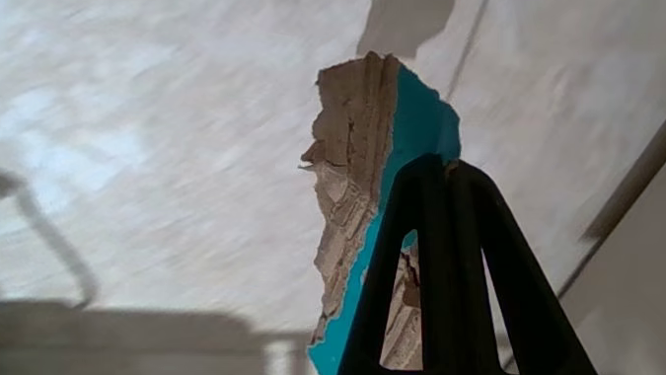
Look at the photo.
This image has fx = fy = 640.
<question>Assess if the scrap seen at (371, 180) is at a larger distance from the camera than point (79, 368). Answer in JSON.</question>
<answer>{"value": false}</answer>
